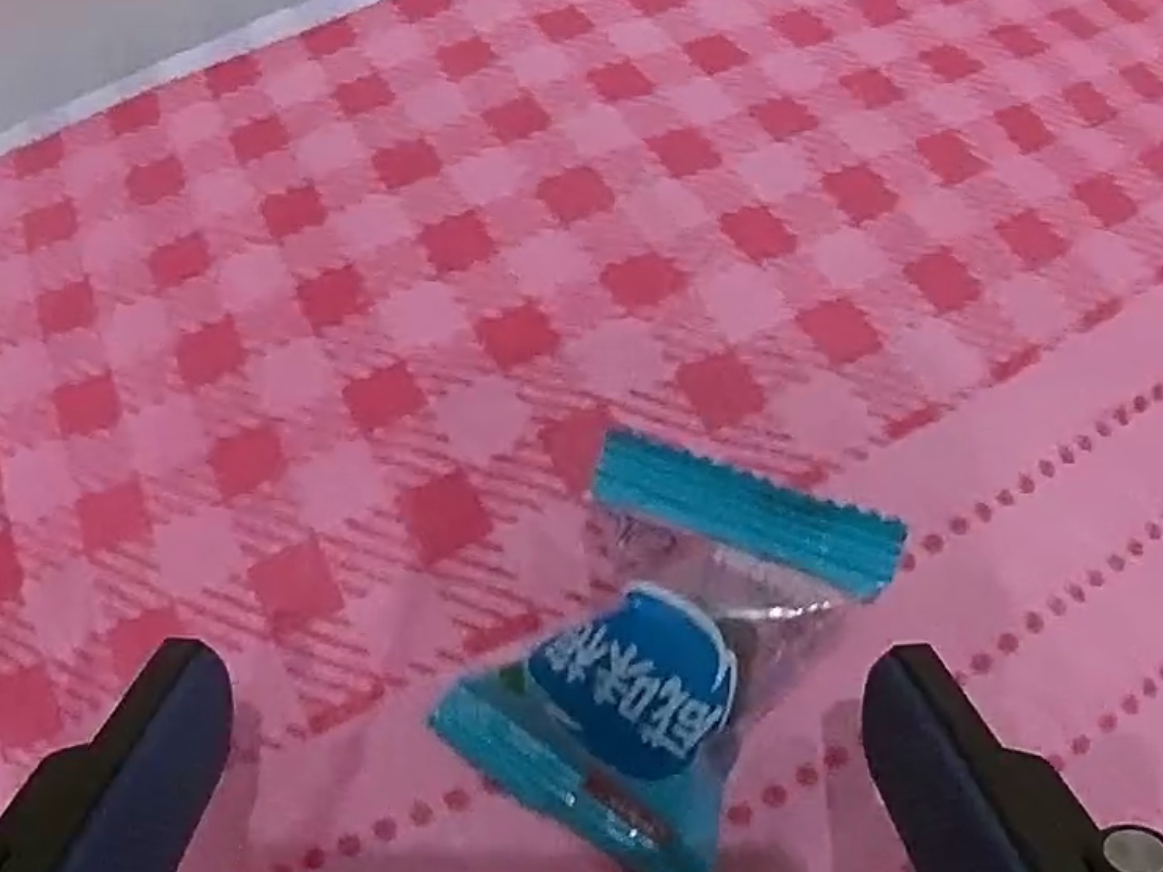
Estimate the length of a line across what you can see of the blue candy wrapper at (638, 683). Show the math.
True span ≈ 5.3 cm
Endpoints: (558, 819), (760, 480)
Span in the image = √((760 - 558)² + (819 - 480)²) = 395 px
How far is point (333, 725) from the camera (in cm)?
13.2
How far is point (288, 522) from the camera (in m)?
0.151
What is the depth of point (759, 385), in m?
0.161
